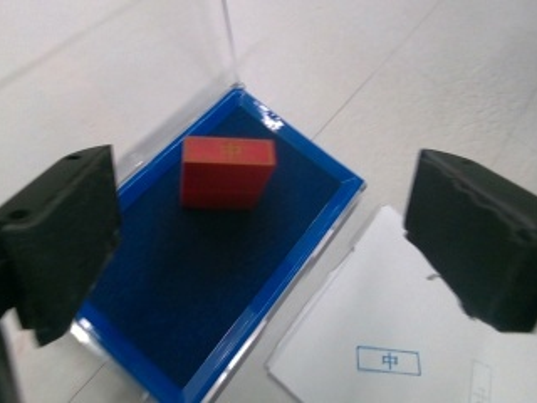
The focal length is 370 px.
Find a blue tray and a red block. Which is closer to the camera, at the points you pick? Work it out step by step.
Blue tray: pixel (306, 252), depth ≈ 16.1 cm
Red block: pixel (225, 173), depth ≈ 13.4 cm
Comparison: 13.4 < 16.1
Closer to the camera: red block
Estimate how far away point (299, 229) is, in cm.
16.6
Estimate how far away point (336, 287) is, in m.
0.171
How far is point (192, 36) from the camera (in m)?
0.224
